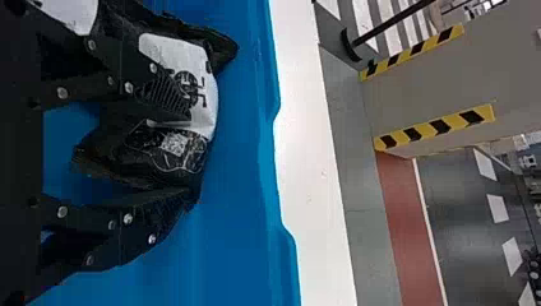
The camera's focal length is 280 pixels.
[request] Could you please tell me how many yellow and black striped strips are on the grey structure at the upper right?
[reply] Two strips.
[request] What's the camera's distance to the point at (383,212)?
[reply] ~6.5 ft.
[request] How do the packet located at (185,77) and the point at (294,93) compare, which is closer to the camera?
[reply] The packet located at (185,77).
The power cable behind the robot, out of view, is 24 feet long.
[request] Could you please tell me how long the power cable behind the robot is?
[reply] 24 feet.
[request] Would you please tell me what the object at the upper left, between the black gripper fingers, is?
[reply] It is a black and white plastic packet.
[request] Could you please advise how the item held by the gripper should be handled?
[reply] Grip it gently to avoid tearing it.
